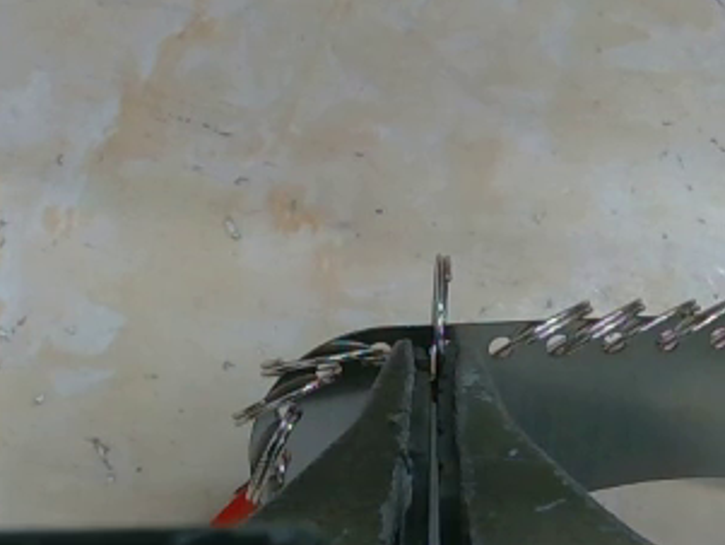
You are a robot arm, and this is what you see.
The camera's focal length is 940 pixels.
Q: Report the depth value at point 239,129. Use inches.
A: 9.7 inches
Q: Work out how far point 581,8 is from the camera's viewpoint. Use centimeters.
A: 25.4 centimeters
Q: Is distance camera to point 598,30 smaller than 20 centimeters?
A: no
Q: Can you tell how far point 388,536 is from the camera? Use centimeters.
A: 7.8 centimeters
